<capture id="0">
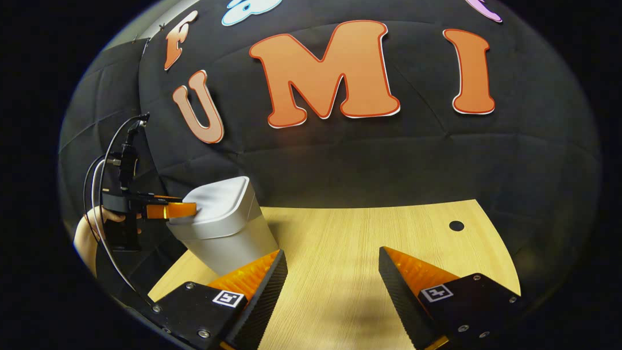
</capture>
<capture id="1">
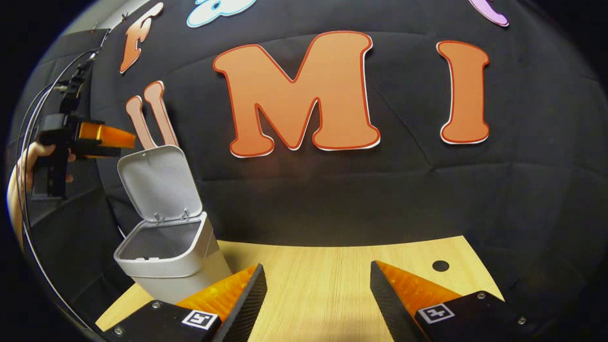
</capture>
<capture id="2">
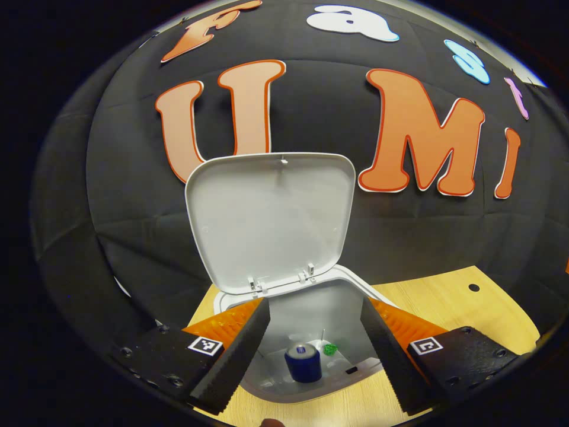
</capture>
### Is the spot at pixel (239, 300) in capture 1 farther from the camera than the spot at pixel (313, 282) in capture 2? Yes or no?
no

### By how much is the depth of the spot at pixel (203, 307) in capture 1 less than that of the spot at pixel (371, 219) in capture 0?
586 mm

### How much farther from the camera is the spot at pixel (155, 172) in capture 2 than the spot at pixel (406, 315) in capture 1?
328 mm

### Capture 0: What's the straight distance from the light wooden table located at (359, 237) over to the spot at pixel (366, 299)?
roughly 253 mm

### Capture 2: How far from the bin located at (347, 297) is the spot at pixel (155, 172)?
roughly 535 mm

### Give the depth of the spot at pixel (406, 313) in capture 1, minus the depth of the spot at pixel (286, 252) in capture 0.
-531 mm

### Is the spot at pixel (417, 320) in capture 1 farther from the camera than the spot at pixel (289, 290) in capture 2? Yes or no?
no

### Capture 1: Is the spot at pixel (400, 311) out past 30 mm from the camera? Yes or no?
yes

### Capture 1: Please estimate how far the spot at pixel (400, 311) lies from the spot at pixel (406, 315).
roughly 5 mm

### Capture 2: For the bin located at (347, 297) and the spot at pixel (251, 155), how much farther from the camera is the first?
roughly 118 mm

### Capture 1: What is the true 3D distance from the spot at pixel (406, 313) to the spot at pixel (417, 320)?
roughly 11 mm

